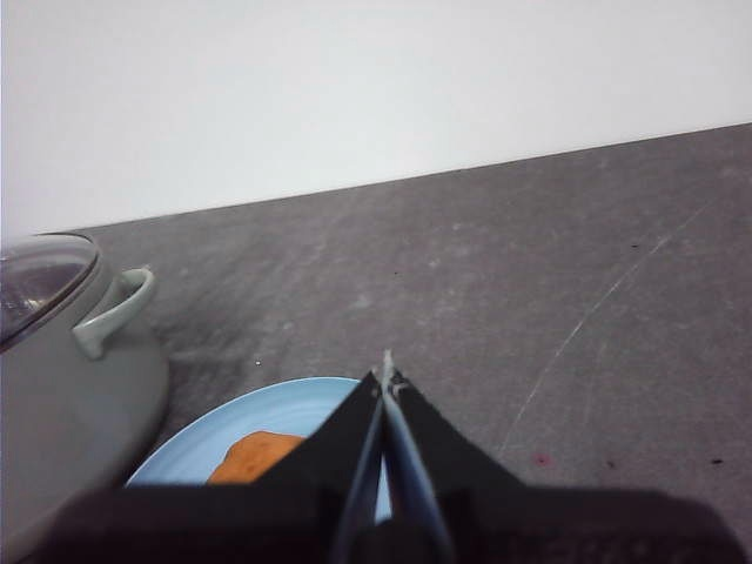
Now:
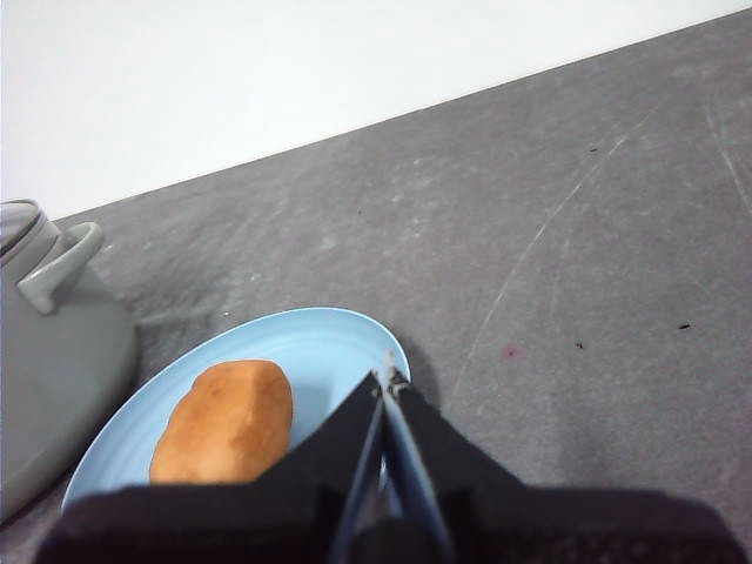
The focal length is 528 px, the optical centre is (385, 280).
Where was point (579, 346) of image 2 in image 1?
[611, 465]
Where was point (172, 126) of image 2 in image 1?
[220, 154]
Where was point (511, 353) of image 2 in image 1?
[541, 460]
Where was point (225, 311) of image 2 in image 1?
[256, 360]
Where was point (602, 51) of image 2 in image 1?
[648, 136]
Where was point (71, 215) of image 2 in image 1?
[110, 224]
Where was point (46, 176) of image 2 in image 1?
[91, 185]
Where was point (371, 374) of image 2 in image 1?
on the gripper
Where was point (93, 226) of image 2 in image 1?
[149, 274]
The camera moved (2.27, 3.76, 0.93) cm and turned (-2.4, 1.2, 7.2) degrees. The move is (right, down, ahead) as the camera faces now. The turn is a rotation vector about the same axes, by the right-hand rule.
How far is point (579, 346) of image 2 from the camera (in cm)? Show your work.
In image 1: (611, 465)
Lens distortion: small
Corrected for the turn = (611, 465) rotated by (2.4, -1.2, -7.2) degrees = (615, 411)
Disparity in y = 411 - 346 = 65 px
Pixels from centre = 411 - 280 = 131 px
Depth = (focal length × move down - pixels from centre × move ahead) / disparity = (528 × 3.76 - 131 × 0.93) / 65 = (1985.28 - 121.83) / 65 = 1863.45 / 65 = 28.7 cm
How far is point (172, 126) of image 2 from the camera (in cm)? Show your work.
In image 1: (220, 154)
Lens distortion: small
Corrected for the turn = (220, 154) rotated by (2.4, -1.2, -7.2) degrees = (190, 152)
Disparity in y = 152 - 126 = 26 px
Pixels from centre = 152 - 280 = -128 px
Depth = (focal length × move down - pixels from centre × move ahead) / disparity = (528 × 3.76 - (-128) × 0.93) / 26 = (1985.28 - (-119.04)) / 26 = 2104.32 / 26 = 80.9 cm
